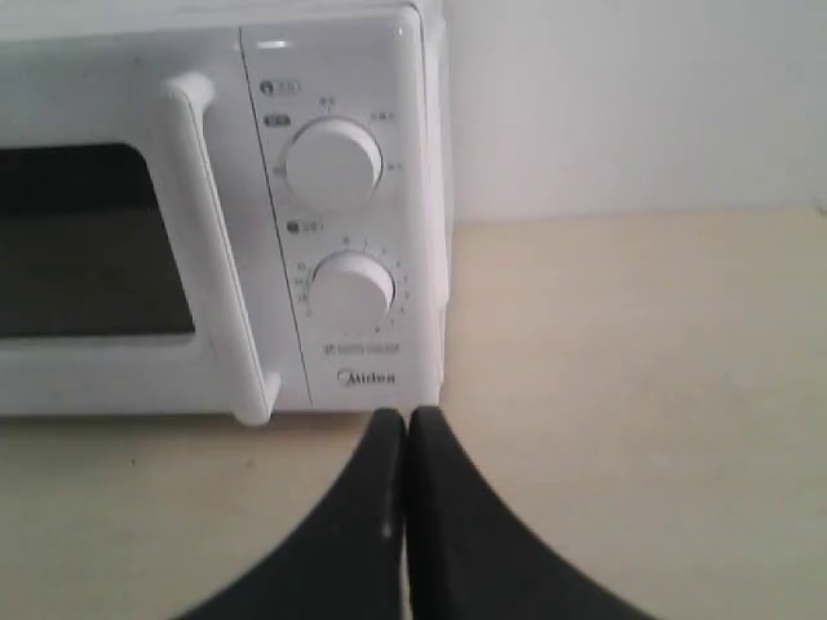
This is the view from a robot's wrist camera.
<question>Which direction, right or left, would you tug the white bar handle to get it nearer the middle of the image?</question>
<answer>right</answer>
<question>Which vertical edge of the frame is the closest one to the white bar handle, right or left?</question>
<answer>left</answer>
